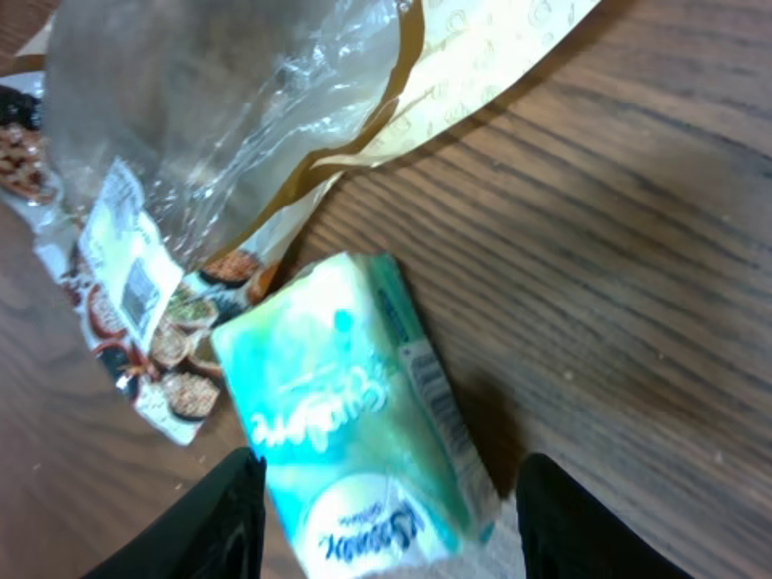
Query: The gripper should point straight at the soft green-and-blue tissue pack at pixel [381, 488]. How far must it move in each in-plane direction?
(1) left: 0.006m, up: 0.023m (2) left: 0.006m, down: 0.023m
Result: 2
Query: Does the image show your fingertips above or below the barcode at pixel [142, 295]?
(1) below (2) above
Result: 1
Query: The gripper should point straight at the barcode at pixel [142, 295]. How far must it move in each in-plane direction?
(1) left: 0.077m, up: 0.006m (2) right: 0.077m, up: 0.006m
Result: 1
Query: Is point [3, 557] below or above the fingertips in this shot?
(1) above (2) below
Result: 2
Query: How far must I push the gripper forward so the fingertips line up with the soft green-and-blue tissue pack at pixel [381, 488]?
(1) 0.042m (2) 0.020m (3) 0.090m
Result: 2
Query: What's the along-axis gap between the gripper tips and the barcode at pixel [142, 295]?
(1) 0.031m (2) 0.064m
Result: 2
